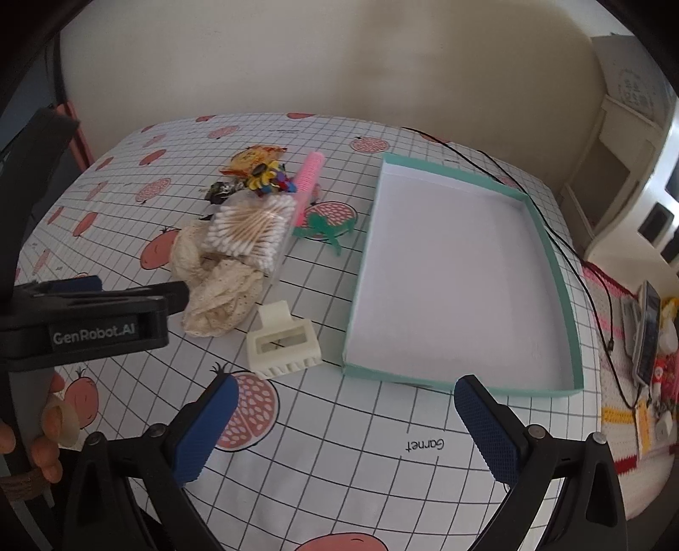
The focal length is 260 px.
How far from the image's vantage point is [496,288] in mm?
239

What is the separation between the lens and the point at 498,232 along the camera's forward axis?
0.28m

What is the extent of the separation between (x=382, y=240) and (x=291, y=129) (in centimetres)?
34.6

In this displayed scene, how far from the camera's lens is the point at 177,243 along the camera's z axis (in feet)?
0.68

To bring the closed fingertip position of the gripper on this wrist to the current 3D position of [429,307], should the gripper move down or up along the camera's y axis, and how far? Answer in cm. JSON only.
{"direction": "up", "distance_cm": 2.9}

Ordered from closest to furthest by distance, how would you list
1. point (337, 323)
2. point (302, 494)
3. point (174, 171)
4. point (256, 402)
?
point (302, 494) < point (256, 402) < point (337, 323) < point (174, 171)

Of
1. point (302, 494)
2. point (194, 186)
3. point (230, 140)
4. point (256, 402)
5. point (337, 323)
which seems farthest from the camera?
point (230, 140)

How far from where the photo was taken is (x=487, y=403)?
0.256ft

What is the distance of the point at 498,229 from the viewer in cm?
28.8

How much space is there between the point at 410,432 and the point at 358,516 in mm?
75

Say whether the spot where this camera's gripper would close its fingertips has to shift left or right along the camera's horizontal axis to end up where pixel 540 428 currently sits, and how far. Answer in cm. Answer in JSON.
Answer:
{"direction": "right", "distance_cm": 6.3}

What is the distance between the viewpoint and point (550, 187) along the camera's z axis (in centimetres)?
45.4

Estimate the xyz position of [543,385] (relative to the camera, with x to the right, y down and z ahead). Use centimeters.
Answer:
(19.0, 8.3, 18.5)

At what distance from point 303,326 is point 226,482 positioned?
0.448 ft

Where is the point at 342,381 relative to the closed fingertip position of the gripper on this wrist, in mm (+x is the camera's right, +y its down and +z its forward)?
(-2, 26, 62)

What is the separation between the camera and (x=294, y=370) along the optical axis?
187mm

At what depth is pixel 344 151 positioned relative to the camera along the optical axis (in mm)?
371

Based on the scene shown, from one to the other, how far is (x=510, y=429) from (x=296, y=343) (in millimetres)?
155

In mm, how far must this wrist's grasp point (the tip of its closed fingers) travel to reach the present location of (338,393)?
67

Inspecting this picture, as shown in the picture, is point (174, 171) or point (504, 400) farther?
point (174, 171)

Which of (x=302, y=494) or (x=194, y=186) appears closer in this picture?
(x=302, y=494)

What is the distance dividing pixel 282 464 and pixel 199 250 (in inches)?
7.69

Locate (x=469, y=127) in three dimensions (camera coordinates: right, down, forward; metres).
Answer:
(0.282, -0.386, 0.442)

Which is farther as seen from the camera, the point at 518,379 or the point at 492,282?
the point at 492,282

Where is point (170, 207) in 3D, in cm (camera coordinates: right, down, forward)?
(-24.9, -13.1, 29.6)

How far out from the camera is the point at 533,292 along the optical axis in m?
0.24

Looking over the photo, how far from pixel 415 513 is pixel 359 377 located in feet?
0.39
